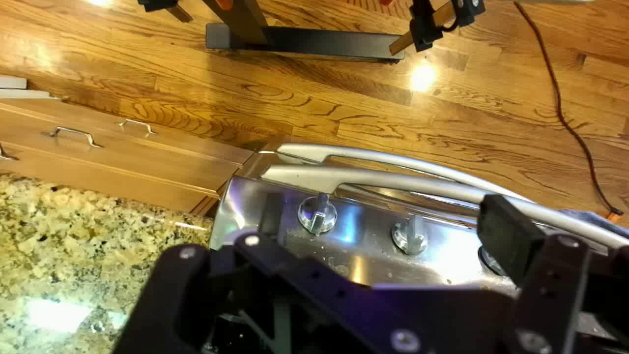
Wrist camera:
Which one is closer up, pixel (4, 55) or pixel (572, 109)? pixel (4, 55)
Which one is closer up, pixel (143, 65) or pixel (196, 191)? pixel (196, 191)
Which one is closer up, pixel (552, 114) or pixel (456, 190)? pixel (456, 190)
Let me know the depth of pixel (320, 194). Use cm. 45.8
